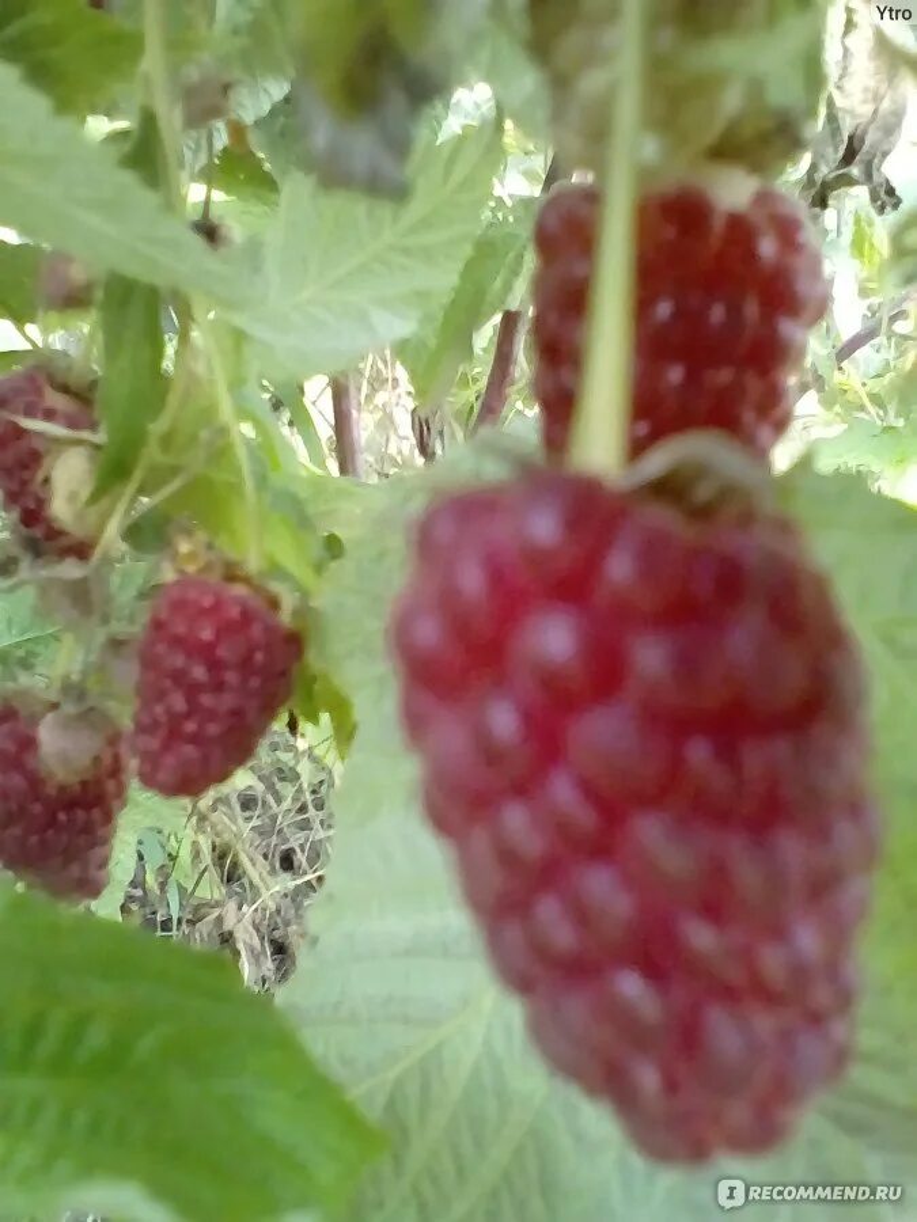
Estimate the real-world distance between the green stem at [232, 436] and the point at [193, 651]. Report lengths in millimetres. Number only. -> 27
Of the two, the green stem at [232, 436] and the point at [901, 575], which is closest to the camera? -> point at [901, 575]
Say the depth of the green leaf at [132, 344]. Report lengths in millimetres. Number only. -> 256
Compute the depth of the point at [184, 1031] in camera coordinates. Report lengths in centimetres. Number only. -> 21.6
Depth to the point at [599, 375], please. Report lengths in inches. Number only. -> 6.4
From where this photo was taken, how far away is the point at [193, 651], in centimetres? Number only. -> 27.6
